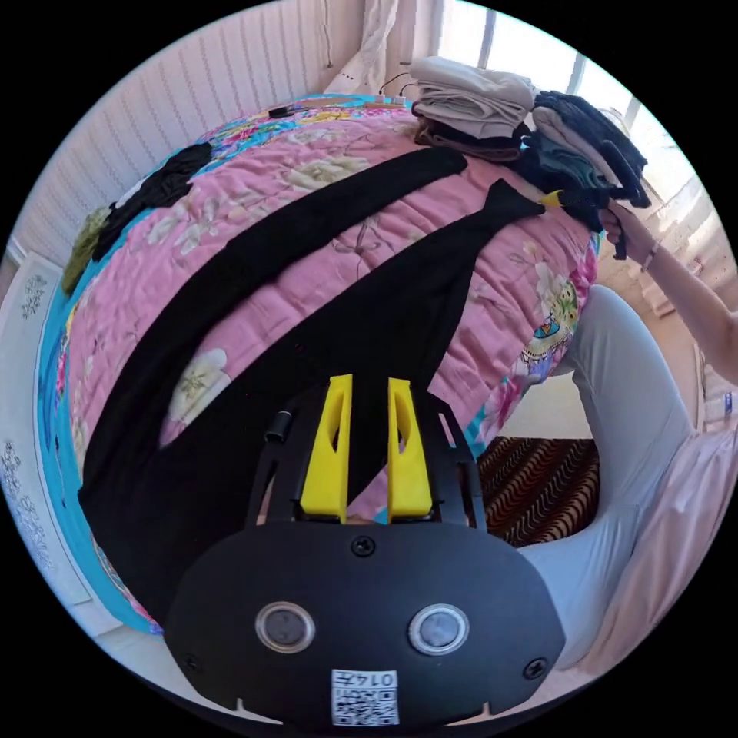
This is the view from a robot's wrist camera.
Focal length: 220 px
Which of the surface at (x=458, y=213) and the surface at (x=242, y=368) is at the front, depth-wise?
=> surface at (x=242, y=368)
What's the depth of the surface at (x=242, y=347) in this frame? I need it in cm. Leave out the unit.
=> 20.4
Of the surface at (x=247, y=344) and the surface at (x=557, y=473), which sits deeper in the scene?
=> surface at (x=557, y=473)
